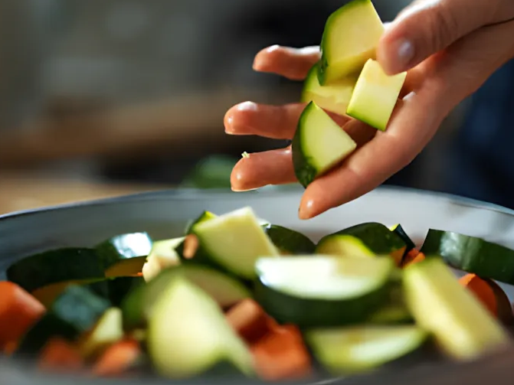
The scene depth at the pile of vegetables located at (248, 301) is 495 millimeters.
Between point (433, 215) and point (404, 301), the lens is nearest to point (404, 301).
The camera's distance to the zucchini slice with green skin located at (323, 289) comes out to 485 millimeters.
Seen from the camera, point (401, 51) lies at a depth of 543 millimeters.
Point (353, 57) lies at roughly 582 millimeters from the camera.
